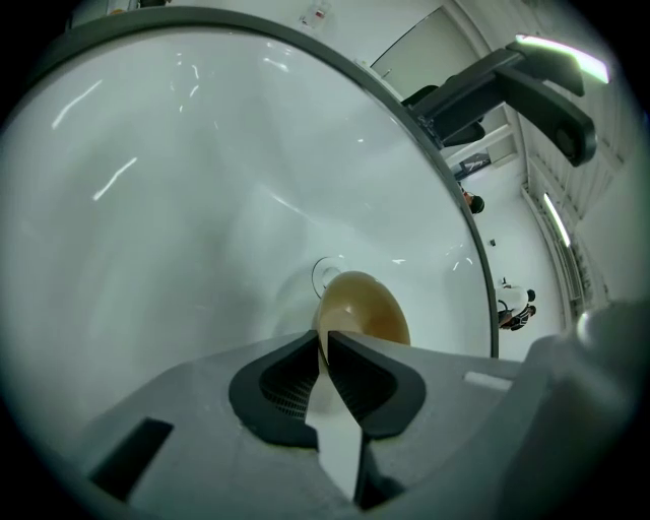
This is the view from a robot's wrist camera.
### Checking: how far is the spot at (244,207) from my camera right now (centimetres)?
around 13.6cm

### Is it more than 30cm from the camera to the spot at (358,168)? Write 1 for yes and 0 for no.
0

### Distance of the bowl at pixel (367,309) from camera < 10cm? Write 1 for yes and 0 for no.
0

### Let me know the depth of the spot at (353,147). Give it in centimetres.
around 11.9cm

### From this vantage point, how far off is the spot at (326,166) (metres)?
around 0.132m

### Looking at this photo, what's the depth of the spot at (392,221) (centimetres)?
around 18.1cm

